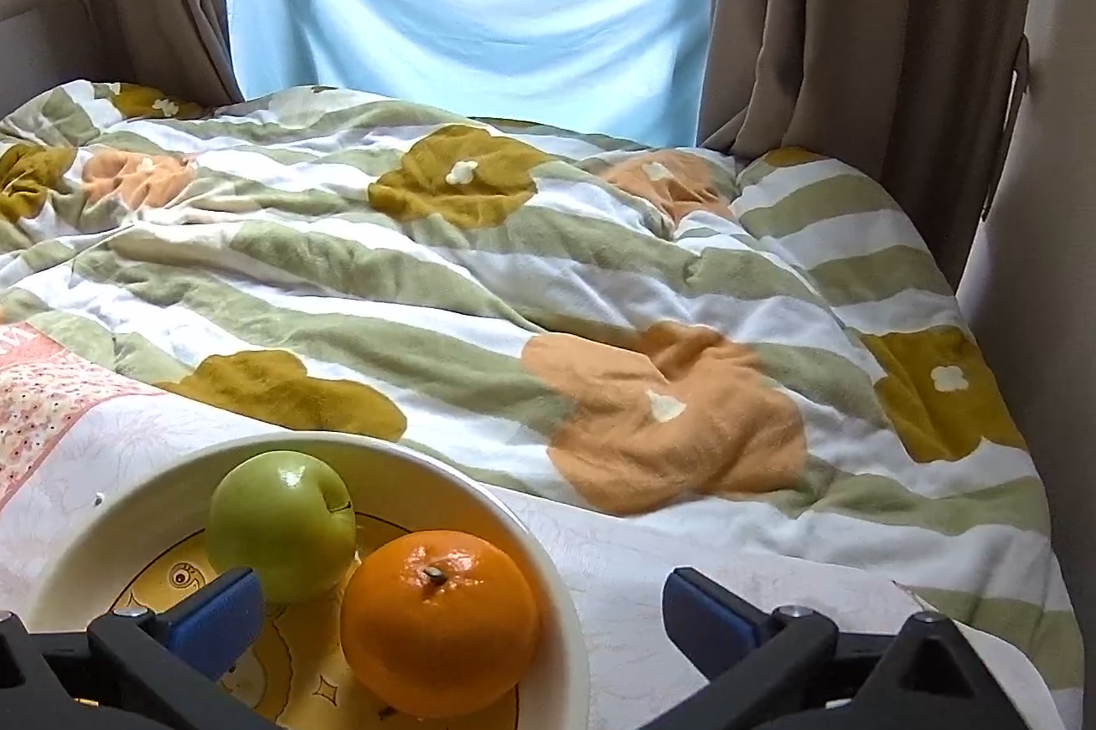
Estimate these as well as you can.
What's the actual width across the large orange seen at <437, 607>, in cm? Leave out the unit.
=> 6.1
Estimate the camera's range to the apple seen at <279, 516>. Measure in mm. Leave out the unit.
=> 200
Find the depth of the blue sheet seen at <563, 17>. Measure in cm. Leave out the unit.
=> 113.1
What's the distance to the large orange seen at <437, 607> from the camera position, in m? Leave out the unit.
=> 0.174
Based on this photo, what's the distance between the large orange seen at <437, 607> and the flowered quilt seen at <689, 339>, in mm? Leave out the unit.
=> 540
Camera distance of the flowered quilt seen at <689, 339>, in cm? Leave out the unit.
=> 63.0
